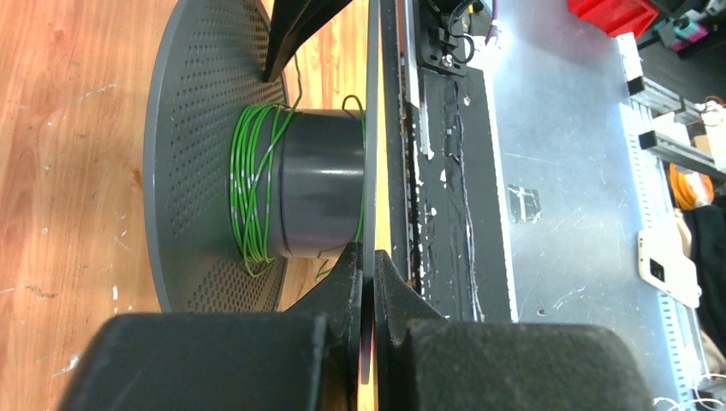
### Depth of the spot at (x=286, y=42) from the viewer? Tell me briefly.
The camera is separated from the spot at (x=286, y=42) by 0.194 m.

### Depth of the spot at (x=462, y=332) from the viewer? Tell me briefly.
The camera is separated from the spot at (x=462, y=332) by 0.034 m.

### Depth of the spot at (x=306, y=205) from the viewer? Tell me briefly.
The camera is separated from the spot at (x=306, y=205) by 0.169 m.

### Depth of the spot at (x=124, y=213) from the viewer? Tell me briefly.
The camera is separated from the spot at (x=124, y=213) by 0.244 m.

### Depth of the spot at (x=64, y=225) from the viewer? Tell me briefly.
The camera is separated from the spot at (x=64, y=225) by 0.227 m.

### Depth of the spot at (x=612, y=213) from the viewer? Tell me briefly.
The camera is separated from the spot at (x=612, y=213) by 0.562 m.

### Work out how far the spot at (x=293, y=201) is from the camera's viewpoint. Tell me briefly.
Relative to the camera, the spot at (x=293, y=201) sits at a depth of 0.169 m.

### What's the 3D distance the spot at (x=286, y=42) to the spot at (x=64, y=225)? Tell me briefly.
Measured in 3D, the distance from the spot at (x=286, y=42) to the spot at (x=64, y=225) is 0.179 m.

